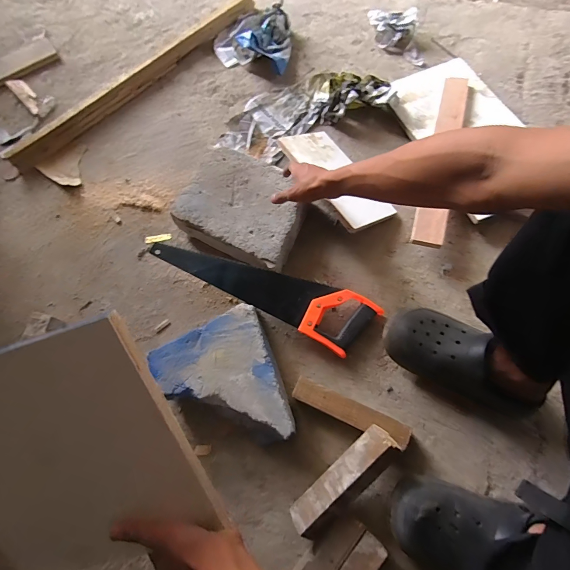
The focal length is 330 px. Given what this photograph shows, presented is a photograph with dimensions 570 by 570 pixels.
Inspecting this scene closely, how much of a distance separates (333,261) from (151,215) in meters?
0.42

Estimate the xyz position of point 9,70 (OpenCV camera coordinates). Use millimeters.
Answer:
(-766, -597, 913)

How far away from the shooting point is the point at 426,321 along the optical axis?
0.56m

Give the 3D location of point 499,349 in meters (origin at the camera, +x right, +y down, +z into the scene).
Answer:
(0.318, 0.095, 0.485)

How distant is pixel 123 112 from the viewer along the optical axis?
0.84 metres

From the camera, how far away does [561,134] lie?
256 millimetres

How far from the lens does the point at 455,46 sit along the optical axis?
87.1 cm

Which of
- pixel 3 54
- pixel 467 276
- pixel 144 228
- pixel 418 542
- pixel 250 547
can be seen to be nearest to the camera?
pixel 418 542

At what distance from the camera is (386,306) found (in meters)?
0.65

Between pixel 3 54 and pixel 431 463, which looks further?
pixel 3 54

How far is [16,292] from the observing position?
2.298 ft

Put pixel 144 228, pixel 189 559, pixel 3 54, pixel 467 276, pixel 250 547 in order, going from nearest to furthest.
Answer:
pixel 189 559, pixel 250 547, pixel 467 276, pixel 144 228, pixel 3 54

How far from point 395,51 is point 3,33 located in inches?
44.71

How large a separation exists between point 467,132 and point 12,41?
1.30m

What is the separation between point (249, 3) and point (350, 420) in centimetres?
110.7

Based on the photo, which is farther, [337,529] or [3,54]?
[3,54]

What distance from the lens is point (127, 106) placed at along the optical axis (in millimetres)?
853

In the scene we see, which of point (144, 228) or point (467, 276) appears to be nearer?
point (467, 276)

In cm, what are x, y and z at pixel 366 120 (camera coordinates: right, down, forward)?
(19.6, -39.6, 78.9)

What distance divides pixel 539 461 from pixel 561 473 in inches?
1.28

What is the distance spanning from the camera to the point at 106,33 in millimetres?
955

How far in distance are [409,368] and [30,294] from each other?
0.78 meters

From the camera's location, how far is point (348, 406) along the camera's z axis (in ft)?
1.79
